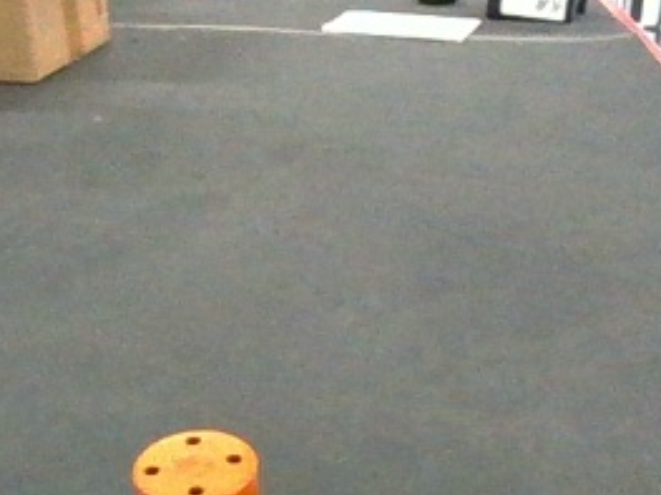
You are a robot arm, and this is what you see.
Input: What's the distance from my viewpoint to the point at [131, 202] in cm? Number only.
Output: 86.0
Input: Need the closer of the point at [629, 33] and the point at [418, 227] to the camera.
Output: point at [418, 227]
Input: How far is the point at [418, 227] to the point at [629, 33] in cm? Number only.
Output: 84.9
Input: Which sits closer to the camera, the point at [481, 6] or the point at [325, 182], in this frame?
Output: point at [325, 182]
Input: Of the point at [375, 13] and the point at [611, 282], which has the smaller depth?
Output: point at [611, 282]
